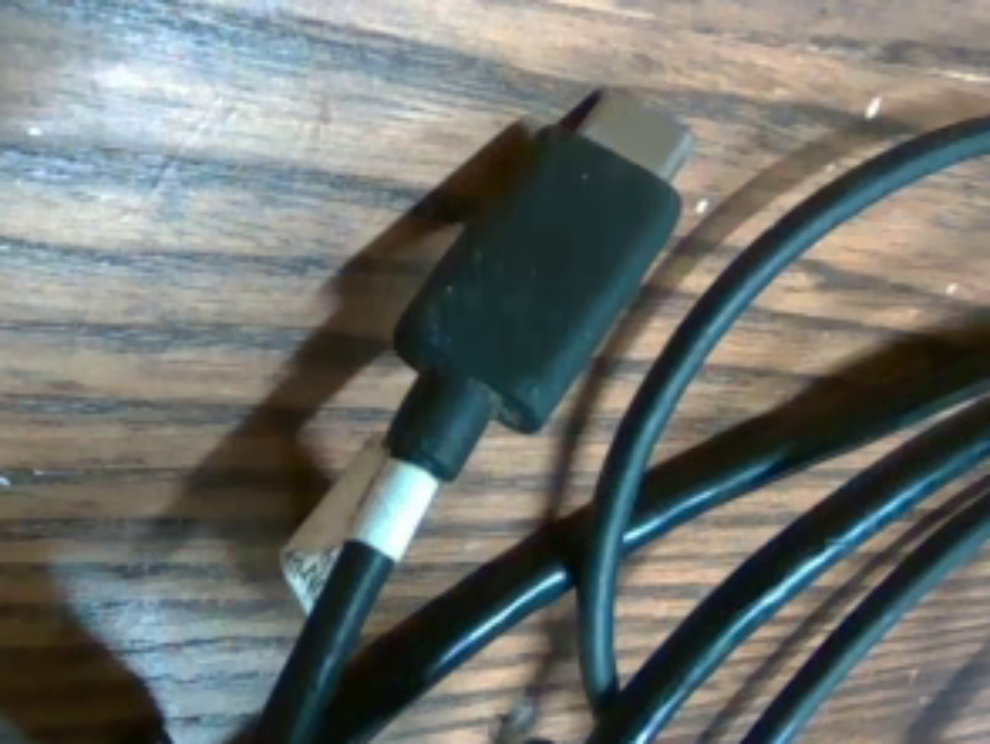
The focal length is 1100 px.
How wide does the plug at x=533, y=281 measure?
1.3 centimeters
